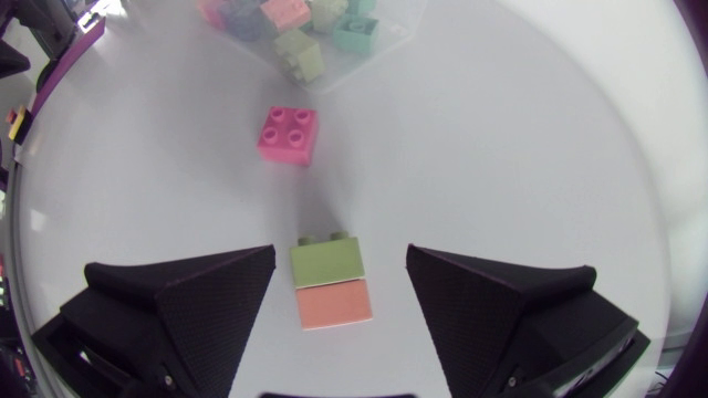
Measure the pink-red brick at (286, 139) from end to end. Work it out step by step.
True size ≈ 3.5 cm
Opposite edges: (283, 163), (291, 108)
Apparent size = √((291 - 283)² + (163 - 108)²) = 56 px
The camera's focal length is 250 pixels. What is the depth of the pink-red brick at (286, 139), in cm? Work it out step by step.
Distance from the camera = focal length × true size / apparent size = 250 × 3.5 / 56 = 15.6 cm
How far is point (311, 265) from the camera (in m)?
0.11
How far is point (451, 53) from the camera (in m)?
0.21
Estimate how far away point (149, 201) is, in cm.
14.8
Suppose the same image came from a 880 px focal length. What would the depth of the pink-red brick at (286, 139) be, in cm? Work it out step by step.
Distance from the camera = focal length × true size / apparent size = 880 × 3.5 / 56 = 55.0 cm
